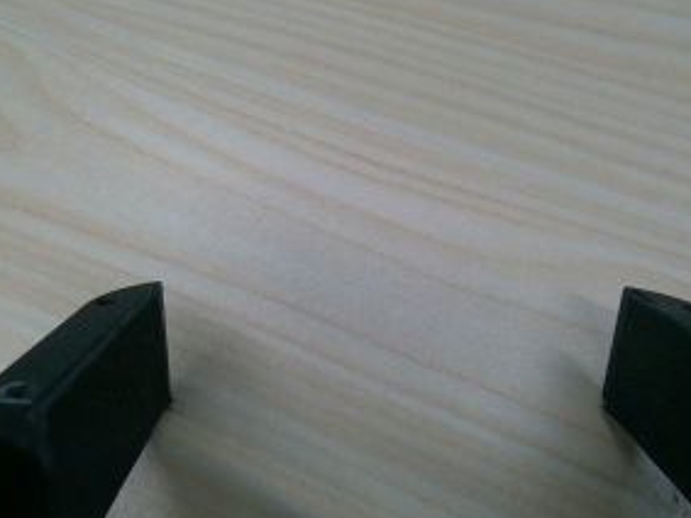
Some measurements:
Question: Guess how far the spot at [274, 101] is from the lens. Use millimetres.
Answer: I'd estimate 139 millimetres.

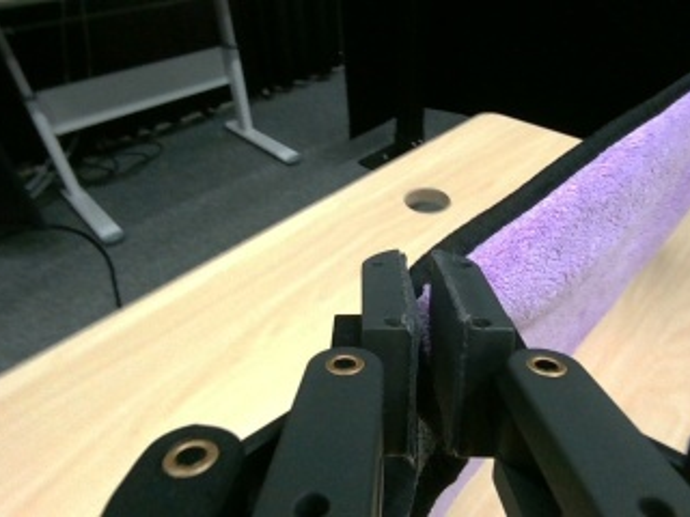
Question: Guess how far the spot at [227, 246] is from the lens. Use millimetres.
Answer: I'd estimate 1674 millimetres.

